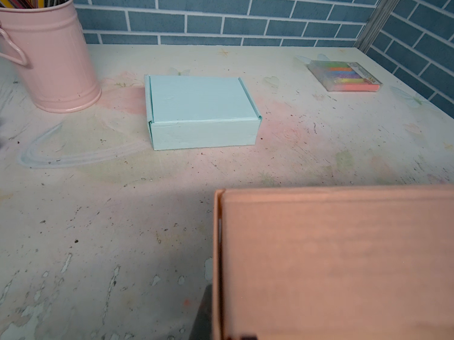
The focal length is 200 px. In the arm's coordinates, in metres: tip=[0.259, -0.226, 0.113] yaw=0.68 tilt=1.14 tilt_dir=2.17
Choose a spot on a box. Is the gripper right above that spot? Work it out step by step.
Box: at (202, 111)
Spot straight below the gripper: (195, 319)
Gap right in the picture ≈ -0.009 m (measured parallel to the ground, though from here the point appears right of the landing spot)
Gap up in the picture ≈ 0.215 m
Picture right, in the arm's axes = (cos(yaw), sin(yaw)) = (cos(0.68), sin(0.68)) = (0.778, 0.629)
Picture up, in the arm's axes = (-sin(yaw), cos(yaw)) = (-0.629, 0.778)
Move = gap right × picture right + gap up × picture up = -0.009 × (0.778, 0.629) + 0.215 × (-0.629, 0.778) = (-0.142, 0.162) m
Goal = tip + move = (0.259, -0.226) + (-0.142, 0.162) = (0.117, -0.064) m
Length of the move = √((-0.142)² + 0.162²) = 0.215 m
Lined up (within 0.02 m)? 0.215 ≥ 0.02, so no
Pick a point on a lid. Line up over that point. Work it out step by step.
Lid: at (186, 98)
Spot straight below the gripper: (195, 319)
Gap right in the picture ≈ -0.032 m
Gap up in the picture ≈ 0.238 m
Picture right, in the arm's axes = (cos(yaw), sin(yaw)) = (cos(0.68), sin(0.68)) = (0.778, 0.629)
Picture up, in the arm's axes = (-sin(yaw), cos(yaw)) = (-0.629, 0.778)
Move = gap right × picture right + gap up × picture up = -0.032 × (0.778, 0.629) + 0.238 × (-0.629, 0.778) = (-0.175, 0.165) m
Goal = tip + move = (0.259, -0.226) + (-0.175, 0.165) = (0.084, -0.061) m
Length of the move = √((-0.175)² + 0.165²) = 0.241 m
Lined up already (within 0.02 m)? 0.241 ≥ 0.02, so no
